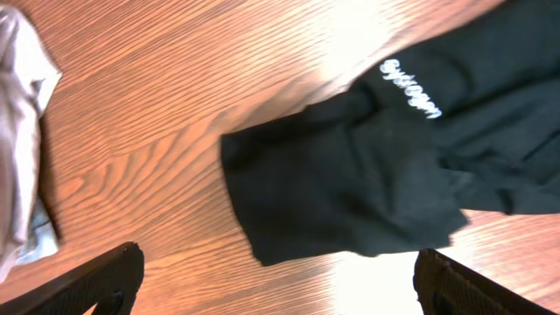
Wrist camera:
Input: Lining up with the cloth located at (30, 73) — what's the left/right and up/down move for the gripper? Measure in centimetres. Return JSON. Use signs: + is right and up.
Output: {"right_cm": -25.2, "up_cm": 2.4}
Input: How far ahead, along the approach direction, is the cloth located at (30, 73) from the gripper fingers? Measure in centimetres. Return JSON.
Output: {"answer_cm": 22.0}
Input: How much does the wrist need to advance for the fingertips to be even with the black garment located at (354, 175)? Measure in centimetres. Return JSON.
Output: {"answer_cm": 15.7}
